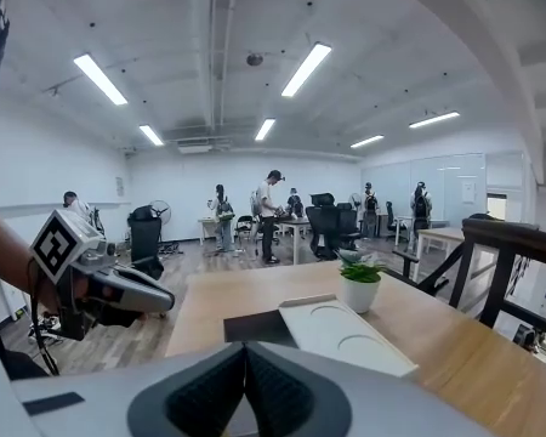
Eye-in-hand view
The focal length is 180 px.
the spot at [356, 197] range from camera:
636.4cm
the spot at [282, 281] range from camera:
67.5cm
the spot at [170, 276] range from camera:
261.3cm
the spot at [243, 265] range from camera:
320.2cm
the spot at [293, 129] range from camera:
557.8cm
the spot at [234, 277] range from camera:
71.3cm
